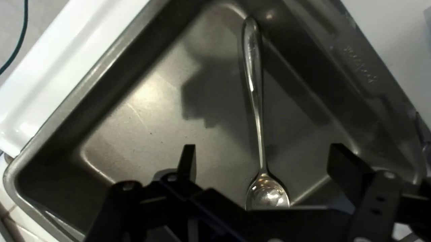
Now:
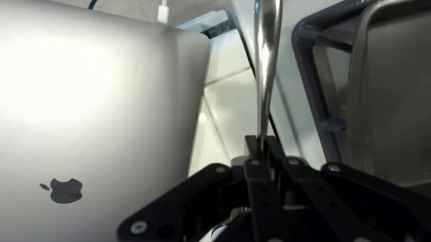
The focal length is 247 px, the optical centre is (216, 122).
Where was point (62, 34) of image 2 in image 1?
out of view
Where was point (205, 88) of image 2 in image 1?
[10, 215]
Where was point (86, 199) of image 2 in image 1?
out of view
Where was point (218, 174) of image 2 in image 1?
on the gripper
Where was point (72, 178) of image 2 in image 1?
out of view
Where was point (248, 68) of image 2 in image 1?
hidden
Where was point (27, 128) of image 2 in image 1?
out of view
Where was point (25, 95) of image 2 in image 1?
out of view
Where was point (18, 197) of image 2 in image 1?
out of view
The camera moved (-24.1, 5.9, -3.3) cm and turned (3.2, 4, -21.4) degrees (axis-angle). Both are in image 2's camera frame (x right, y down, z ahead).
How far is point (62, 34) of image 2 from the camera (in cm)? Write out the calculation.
Match in image 1: out of view, so can't triangulate
Depth: about 21.4 cm
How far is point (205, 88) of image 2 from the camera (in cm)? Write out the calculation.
Match in image 1: (10, 215)
Lens distortion: small
Without the rotation = (10, 215) rotated by (-3.2, -4, 21.4) degrees = (-49, 145)
Shift in x = -49 - 205 = -254 px
Pixels from centre = -49 - 216 = -265 px
Depth = (focal length * move right - pixels from centre * move ahead) / shift = (247 * (-24.1) - (-265) * (-3.3)) / (-254) = (-5952.7 - 874.5) / (-254) = -6827.2 / (-254) = 26.9 cm
